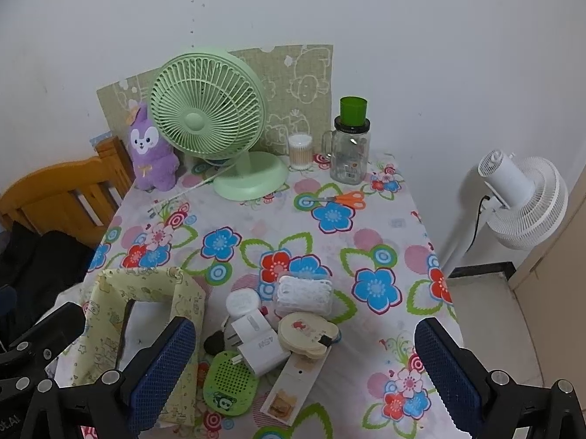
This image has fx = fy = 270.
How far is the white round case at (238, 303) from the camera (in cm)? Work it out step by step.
Actual size ≈ 5.2 cm
Edge pixels: (226, 308), (259, 297)
Size in the image = sqrt((259 - 226)^2 + (308 - 297)^2) = 35 px
Depth = focal length * actual size / size in the image = 270 * 5.2 / 35 = 40.1 cm
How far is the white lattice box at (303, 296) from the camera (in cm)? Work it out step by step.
Actual size ≈ 8.9 cm
Edge pixels: (273, 297), (333, 296)
Size in the image = sqrt((333 - 273)^2 + (297 - 296)^2) = 60 px
Depth = focal length * actual size / size in the image = 270 * 8.9 / 60 = 40.0 cm
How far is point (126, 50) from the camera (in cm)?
40.0
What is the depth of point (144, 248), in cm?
48.5
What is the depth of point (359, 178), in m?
0.565
